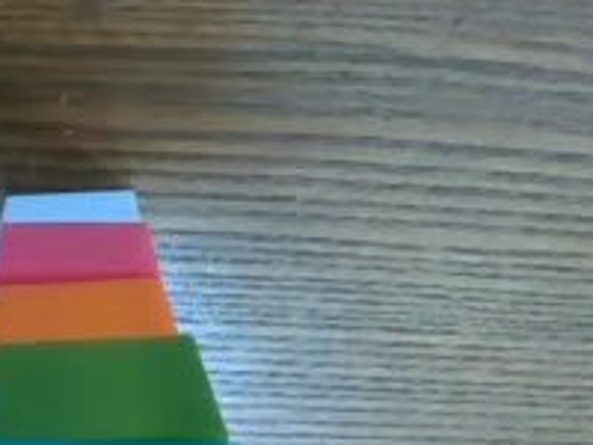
Depth of the spot at x=25, y=443 from the viewer?
=> Around 8.9 cm
What distance is the spot at x=446, y=212 from the camera at?
=> Around 21.1 cm
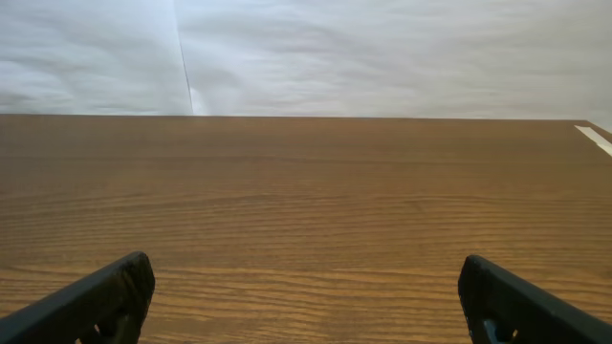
Depth of the spot at x=302, y=237 from the viewer?
=> Around 34.6 cm
What distance is the spot at x=176, y=182 from the camera at?
=> Around 43.3 cm
